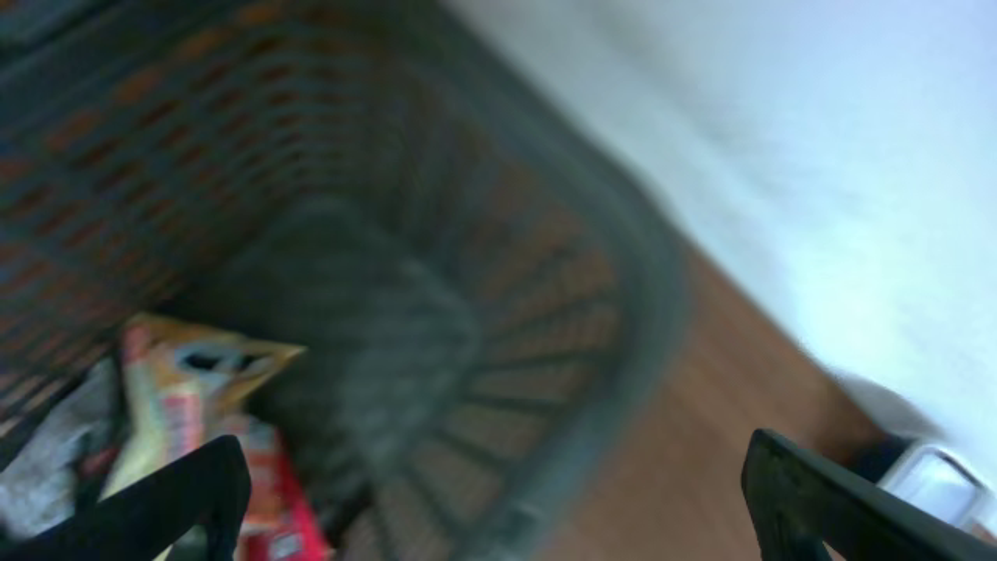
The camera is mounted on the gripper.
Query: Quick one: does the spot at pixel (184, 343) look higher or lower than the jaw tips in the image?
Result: higher
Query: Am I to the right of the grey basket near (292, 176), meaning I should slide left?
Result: yes
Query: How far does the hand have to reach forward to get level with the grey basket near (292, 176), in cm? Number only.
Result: 36.8
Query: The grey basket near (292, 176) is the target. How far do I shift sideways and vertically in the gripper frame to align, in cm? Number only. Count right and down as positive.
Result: -18.3, 4.0
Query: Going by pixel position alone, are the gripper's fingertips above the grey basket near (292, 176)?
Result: no
